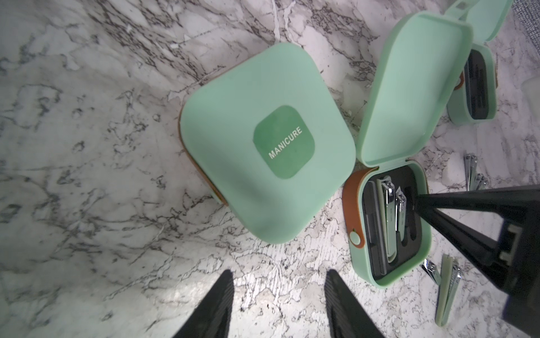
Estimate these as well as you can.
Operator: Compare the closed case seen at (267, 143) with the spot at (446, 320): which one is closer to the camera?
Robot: The closer one is the closed case seen at (267, 143).
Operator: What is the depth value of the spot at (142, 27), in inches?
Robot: Around 4.5 in.
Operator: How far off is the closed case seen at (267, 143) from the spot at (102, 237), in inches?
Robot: I'd say 4.2 in.
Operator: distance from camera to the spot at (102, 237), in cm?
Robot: 10.6 cm, roughly.
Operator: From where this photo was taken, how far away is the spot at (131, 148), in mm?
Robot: I'd estimate 112 mm.
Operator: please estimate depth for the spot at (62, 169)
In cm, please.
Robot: I'd estimate 9.9 cm.
